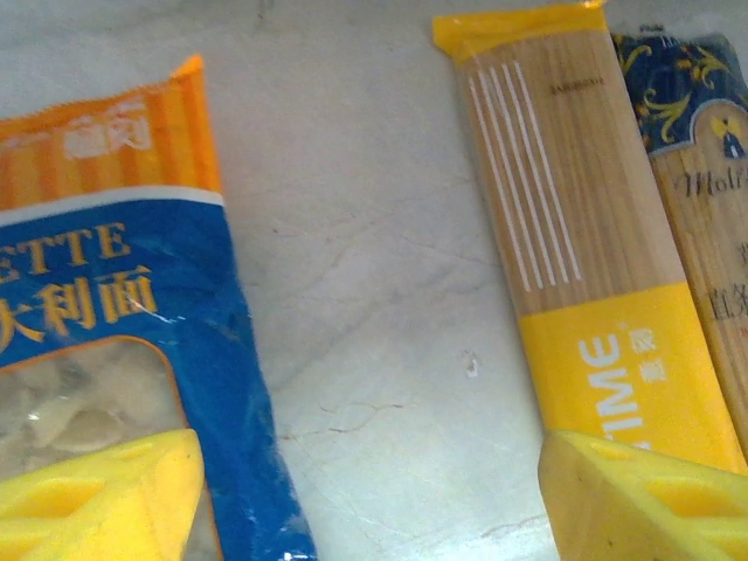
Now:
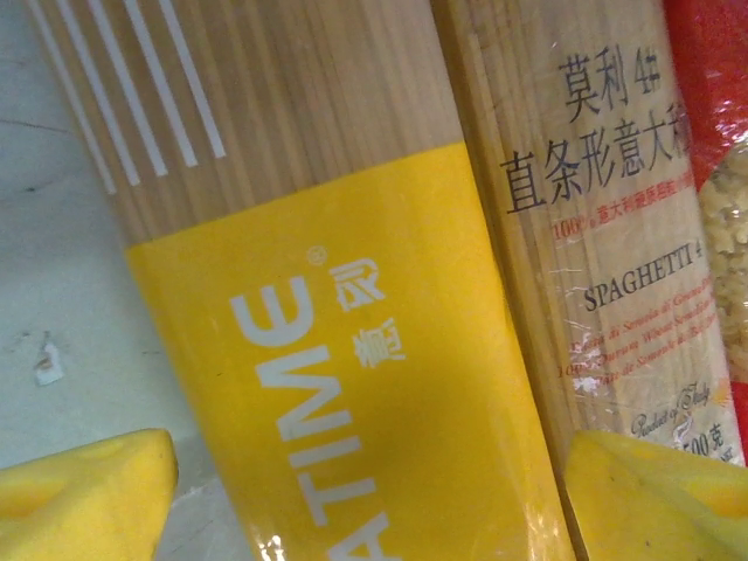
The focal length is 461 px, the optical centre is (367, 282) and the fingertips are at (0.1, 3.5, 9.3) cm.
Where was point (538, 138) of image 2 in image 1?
[727, 283]
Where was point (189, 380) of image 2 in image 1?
[550, 380]
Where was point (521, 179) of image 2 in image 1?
[719, 303]
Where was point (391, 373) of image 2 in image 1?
[658, 386]
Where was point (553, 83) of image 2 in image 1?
[733, 256]
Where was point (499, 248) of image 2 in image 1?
[705, 338]
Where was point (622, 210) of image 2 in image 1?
out of view
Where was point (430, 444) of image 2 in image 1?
[680, 426]
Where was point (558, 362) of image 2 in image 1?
[741, 390]
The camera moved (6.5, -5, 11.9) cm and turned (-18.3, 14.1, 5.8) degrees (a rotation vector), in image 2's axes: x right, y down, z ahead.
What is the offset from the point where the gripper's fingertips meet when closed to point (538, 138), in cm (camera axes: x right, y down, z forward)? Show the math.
Match in image 1: (727, 283)
Lens distortion: small, but the parallax is too slight for a reliable depth
Estimated depth ≈ 10.8 cm
Right of the camera = (x - centre x) * depth / focal length = (538 - 367) * 10.8 / 461 = 4.0 cm
Down from the camera = (y - centre y) * depth / focal length = (138 - 282) * 10.8 / 461 = -3.4 cm
From the fingertips = (right, down, depth) - fingertips = (4.0, -3.4, 10.8) - (0.1, 3.5, 9.3) = (3.9, -6.9, 1.5) cm
Would the fingertips close on that exact spot? no
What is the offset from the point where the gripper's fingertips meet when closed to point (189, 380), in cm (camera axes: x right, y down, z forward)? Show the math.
Match in image 1: (550, 380)
Lens distortion: small
With the camera's turn undone = (550, 380) rotated by (18.3, -14.1, -5.8) degrees = (427, 217)
Shift in x = 427 - 189 = 238 px
Pixels from centre = 427 - 367 = 60 px
Depth = (focal length * move right - pixels from centre * move ahead) / shift = (461 * 6.5 - 60 * 11.9) / 238 = (2996.5 - 714) / 238 = 2282.5 / 238 = 9.6 cm
Right of the camera = (x - centre x) * depth / focal length = (189 - 367) * 9.6 / 461 = -3.7 cm
Down from the camera = (y - centre y) * depth / focal length = (380 - 282) * 9.6 / 461 = 2.0 cm
From the fingertips = (right, down, depth) - fingertips = (-3.7, 2.0, 9.6) - (0.1, 3.5, 9.3) = (-3.8, -1.5, 0.3) cm
Would the fingertips close on that exact spot? maybe
